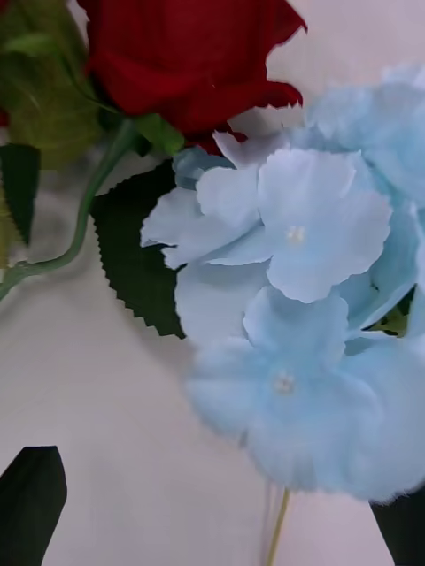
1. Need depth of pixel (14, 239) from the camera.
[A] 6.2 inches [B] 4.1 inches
[A]
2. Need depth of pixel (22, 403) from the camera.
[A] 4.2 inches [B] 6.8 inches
[B]
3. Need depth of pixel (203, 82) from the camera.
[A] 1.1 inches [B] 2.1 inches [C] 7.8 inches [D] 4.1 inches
[D]
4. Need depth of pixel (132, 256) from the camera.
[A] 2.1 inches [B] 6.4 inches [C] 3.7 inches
[B]
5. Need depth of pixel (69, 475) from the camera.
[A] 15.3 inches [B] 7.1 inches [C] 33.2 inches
[B]
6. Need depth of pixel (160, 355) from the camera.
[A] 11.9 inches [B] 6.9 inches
[B]
